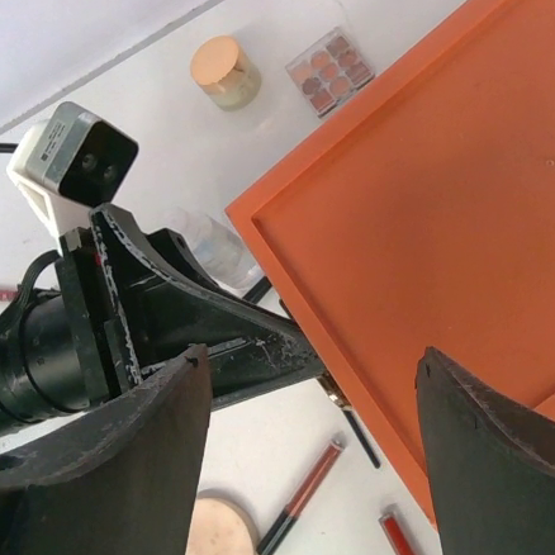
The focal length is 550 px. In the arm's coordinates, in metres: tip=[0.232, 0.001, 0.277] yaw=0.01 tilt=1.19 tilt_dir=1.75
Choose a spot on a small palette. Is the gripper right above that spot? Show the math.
Small palette: pixel (331, 71)
Spot straight below the gripper: (375, 377)
Gap right in the picture ≈ -0.100 m
Gap up in the picture ≈ 0.315 m
Picture right, in the arm's axes = (cos(yaw), sin(yaw)) = (cos(0.01), sin(0.01)) = (1.000, 0.010)
Picture up, in the arm's axes = (-sin(yaw), cos(yaw)) = (-0.010, 1.000)
Move = gap right × picture right + gap up × picture up = -0.100 × (1.000, 0.010) + 0.315 × (-0.010, 1.000) = (-0.103, 0.314) m
New position = tip + move = (0.232, 0.001) + (-0.103, 0.314) = (0.129, 0.315) m
Length of the move = √((-0.103)² + 0.314²) = 0.330 m
Lined up (within 0.02 m)? 0.330 ≥ 0.02, so no
